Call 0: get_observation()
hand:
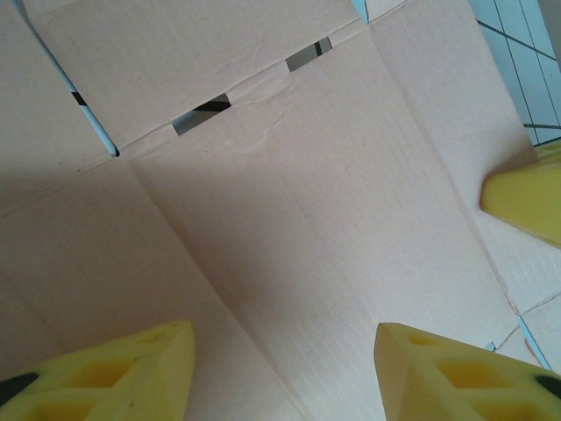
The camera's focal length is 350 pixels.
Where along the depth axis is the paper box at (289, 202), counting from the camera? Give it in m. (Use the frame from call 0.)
around 0.120 metres

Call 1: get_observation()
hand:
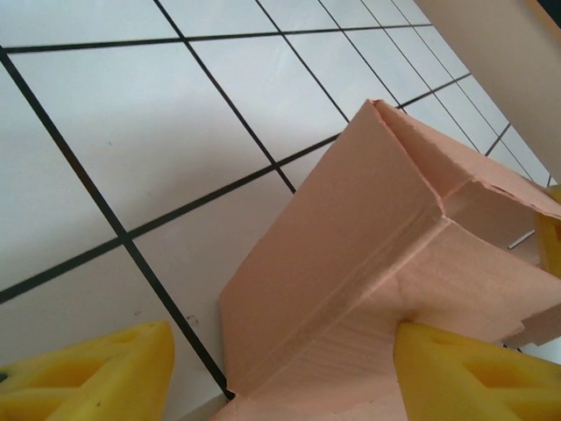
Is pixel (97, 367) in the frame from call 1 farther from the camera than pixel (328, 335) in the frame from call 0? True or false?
false

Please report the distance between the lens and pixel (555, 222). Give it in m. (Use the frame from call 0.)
around 0.128 metres

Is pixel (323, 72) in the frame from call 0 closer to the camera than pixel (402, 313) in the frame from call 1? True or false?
false

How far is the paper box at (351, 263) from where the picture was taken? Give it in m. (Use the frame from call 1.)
around 0.080 metres

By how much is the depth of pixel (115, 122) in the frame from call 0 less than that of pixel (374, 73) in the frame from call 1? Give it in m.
0.248 metres

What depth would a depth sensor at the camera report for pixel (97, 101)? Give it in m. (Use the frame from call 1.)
around 0.166 metres

